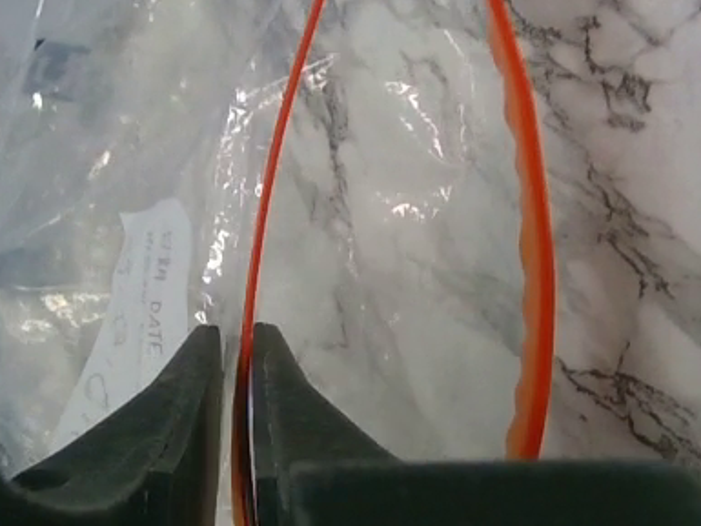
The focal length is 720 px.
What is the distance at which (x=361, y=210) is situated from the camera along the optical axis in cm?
21.6

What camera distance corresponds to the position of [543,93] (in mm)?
174

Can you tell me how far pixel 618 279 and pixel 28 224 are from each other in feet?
1.03

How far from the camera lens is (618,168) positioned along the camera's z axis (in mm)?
162

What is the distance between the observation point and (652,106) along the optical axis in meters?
0.16

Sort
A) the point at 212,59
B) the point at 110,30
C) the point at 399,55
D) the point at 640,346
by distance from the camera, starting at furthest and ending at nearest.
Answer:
the point at 110,30, the point at 212,59, the point at 399,55, the point at 640,346

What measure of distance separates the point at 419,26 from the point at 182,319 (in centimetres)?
14.7

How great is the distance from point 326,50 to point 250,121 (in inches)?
1.71

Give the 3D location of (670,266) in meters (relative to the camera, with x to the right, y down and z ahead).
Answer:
(0.065, 0.001, 0.154)

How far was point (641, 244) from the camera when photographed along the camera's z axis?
0.16 meters

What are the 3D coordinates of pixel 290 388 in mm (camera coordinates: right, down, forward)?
(-9, 18, 104)

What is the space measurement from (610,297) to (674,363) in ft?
0.06

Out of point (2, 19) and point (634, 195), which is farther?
point (2, 19)

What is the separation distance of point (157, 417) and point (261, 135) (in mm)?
171

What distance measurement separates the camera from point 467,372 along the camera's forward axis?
189 millimetres

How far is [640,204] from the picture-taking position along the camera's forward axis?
159 mm

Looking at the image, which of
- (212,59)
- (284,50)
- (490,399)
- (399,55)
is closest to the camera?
(490,399)

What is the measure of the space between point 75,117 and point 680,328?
0.29 metres

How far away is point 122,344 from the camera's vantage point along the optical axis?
0.31m

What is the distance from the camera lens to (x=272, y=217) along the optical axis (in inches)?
9.66

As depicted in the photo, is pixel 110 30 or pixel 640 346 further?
pixel 110 30

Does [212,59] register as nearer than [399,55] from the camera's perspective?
No

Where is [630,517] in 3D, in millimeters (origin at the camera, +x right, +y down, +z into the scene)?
(13, 12, 34)
